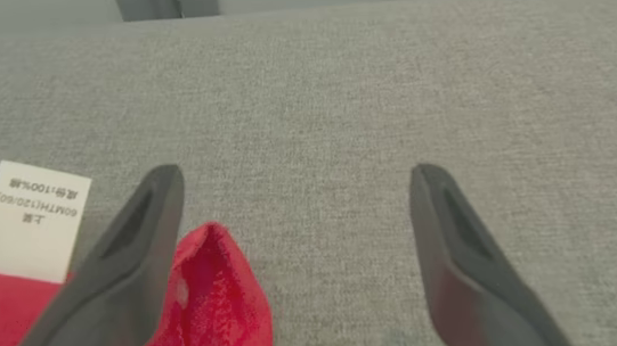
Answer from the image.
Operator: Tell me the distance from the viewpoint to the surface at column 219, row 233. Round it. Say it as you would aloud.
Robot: Fourteen centimetres.
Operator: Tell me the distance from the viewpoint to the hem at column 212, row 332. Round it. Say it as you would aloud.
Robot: Fourteen centimetres.
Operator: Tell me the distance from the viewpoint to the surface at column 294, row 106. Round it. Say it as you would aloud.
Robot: Twenty-two centimetres.
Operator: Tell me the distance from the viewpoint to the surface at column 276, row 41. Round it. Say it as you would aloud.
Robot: Twenty-six centimetres.
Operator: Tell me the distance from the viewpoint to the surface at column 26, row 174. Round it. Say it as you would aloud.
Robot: Fifteen centimetres.
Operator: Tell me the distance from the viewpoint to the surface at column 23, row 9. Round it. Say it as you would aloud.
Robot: Sixty-three centimetres.
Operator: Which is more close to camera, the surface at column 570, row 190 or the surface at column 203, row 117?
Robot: The surface at column 570, row 190.
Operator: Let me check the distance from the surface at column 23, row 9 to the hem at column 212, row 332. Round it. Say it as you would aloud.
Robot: Sixty-two centimetres.
